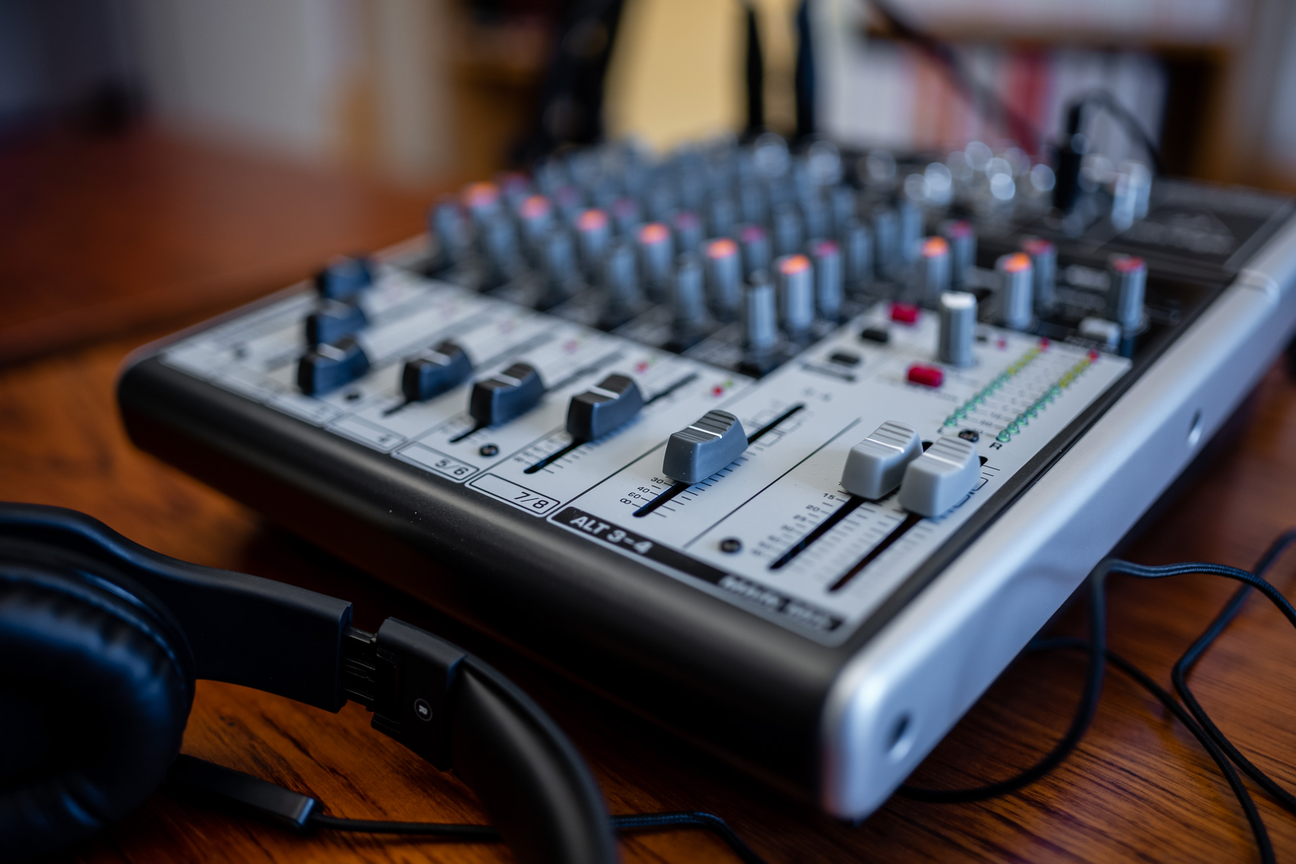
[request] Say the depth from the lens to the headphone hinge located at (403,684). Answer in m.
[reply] 0.248 m, roughly.
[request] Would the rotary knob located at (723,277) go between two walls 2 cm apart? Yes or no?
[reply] yes
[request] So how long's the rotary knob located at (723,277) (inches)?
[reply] It measures roughly 0.8 in.
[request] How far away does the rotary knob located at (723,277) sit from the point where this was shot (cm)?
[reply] Roughly 34.3 cm from the viewpoint.
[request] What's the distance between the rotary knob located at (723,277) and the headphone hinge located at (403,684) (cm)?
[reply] My estimate is 14.0 cm.
